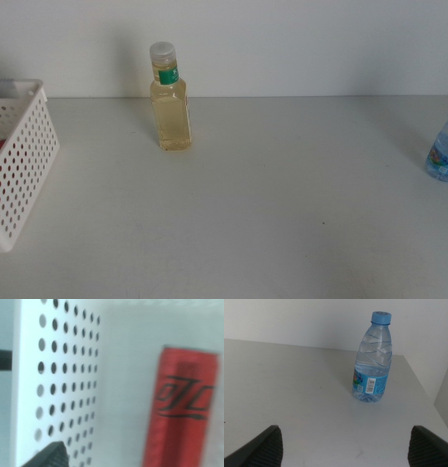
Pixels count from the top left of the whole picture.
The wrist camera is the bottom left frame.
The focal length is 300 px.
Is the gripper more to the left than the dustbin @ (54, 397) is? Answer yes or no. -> No.
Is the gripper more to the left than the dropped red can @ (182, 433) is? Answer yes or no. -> Yes.
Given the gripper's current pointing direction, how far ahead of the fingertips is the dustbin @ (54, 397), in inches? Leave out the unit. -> 3.5
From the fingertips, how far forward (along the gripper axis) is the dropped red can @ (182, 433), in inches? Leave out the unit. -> 3.7
